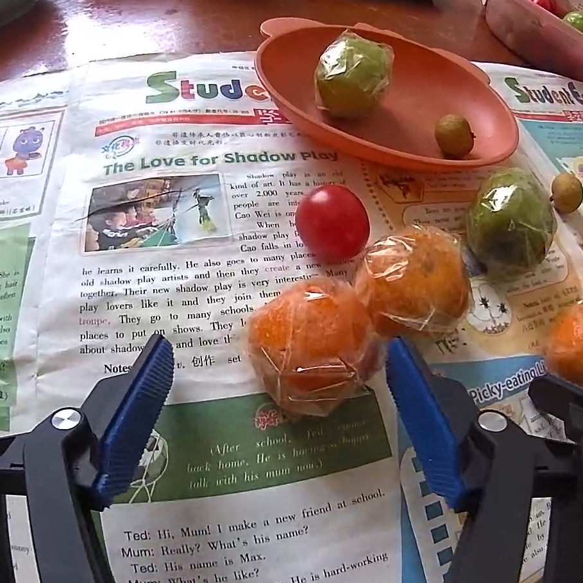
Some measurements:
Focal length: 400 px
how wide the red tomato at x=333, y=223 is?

roughly 27 mm

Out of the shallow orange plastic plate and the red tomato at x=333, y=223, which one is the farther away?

the shallow orange plastic plate

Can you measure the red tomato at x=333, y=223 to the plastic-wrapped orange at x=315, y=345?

roughly 55 mm

